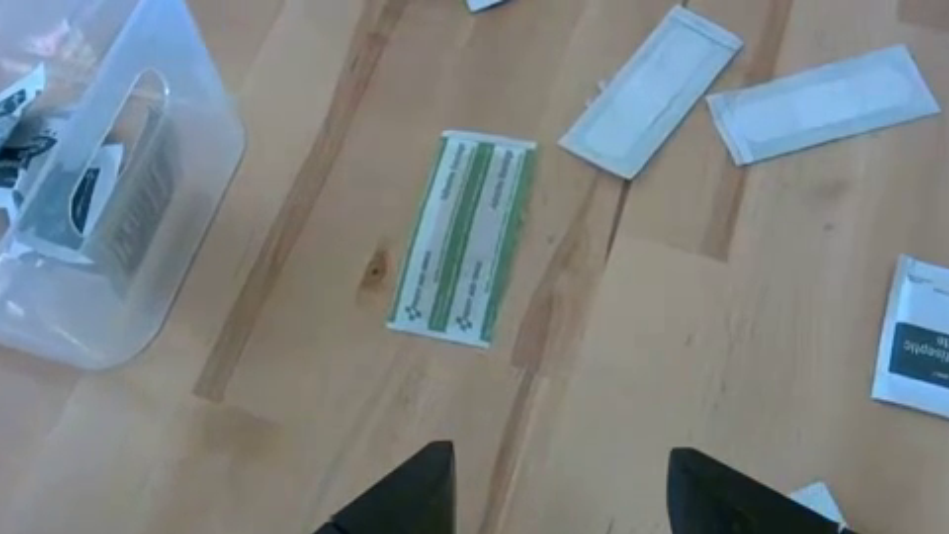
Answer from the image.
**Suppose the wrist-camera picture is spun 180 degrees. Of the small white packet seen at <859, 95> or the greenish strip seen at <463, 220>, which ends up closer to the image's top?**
the greenish strip

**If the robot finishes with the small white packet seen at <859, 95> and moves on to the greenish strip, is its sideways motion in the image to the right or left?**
left

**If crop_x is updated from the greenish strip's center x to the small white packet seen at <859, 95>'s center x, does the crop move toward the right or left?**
right

